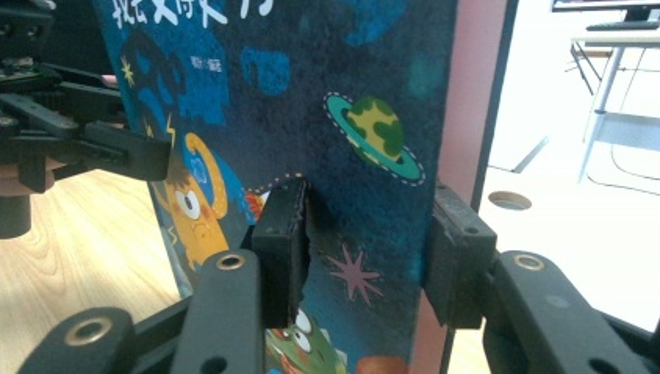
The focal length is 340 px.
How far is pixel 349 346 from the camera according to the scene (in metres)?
0.106

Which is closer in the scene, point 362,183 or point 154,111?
point 362,183

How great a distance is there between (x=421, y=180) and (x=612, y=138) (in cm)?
195.0

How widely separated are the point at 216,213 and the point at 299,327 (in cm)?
6.8

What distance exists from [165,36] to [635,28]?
1.745 metres

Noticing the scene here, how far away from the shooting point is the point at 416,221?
0.075 m

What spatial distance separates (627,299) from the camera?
0.275 meters

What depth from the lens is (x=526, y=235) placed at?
14.04 inches

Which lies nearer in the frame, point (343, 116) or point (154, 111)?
point (343, 116)

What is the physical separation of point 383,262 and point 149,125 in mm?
161

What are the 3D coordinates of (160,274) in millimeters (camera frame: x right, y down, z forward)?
(-162, 84, 323)

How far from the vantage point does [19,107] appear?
6.68 inches

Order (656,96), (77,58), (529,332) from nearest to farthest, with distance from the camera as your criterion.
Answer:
(529,332) → (77,58) → (656,96)

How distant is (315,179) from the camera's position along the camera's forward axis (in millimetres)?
91

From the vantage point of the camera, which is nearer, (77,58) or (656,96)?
(77,58)

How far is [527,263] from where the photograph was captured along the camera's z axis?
6.7 cm

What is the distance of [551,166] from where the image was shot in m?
1.981

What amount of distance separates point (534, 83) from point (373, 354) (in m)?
1.957

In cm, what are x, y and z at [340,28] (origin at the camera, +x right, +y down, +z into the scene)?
(0.2, -3.3, 7.1)

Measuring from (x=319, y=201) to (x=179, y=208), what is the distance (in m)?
0.136

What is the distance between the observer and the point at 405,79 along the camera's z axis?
65 mm

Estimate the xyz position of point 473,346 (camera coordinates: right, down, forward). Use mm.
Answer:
(103, 114, 243)

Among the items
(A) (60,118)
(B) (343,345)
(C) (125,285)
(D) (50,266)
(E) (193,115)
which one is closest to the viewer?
(B) (343,345)
